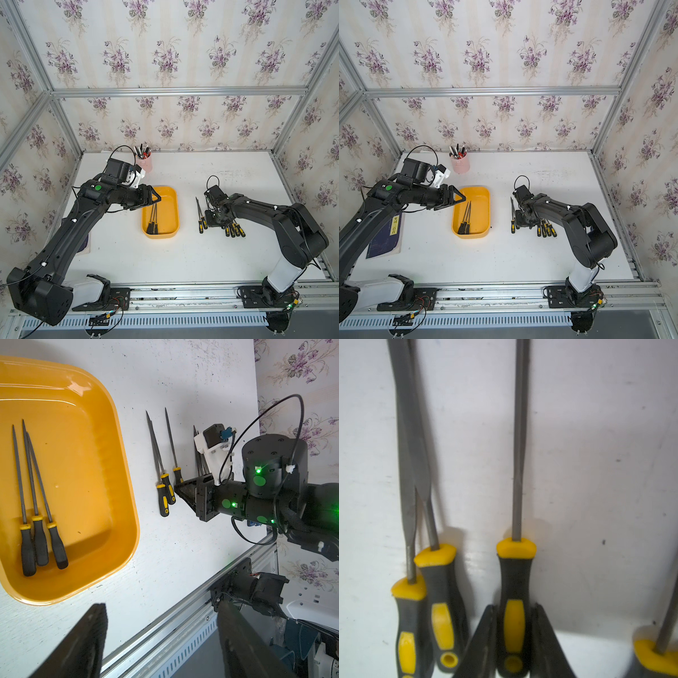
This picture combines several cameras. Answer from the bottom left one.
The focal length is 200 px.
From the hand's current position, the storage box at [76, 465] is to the left.
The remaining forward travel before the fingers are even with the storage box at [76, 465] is 223 millimetres.
